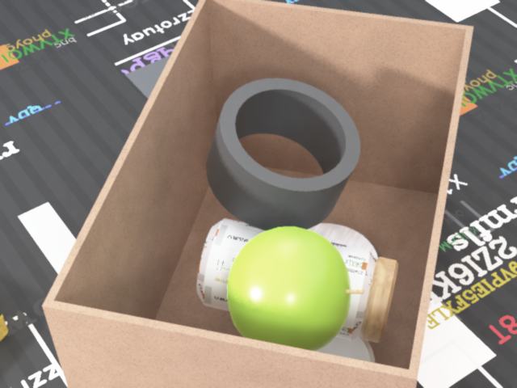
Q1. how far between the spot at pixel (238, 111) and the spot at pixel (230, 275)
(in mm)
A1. 126 mm

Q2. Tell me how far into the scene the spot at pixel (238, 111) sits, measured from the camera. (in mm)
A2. 629 mm

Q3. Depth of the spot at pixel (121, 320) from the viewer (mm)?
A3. 493 mm

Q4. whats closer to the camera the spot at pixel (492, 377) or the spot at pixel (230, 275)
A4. the spot at pixel (230, 275)

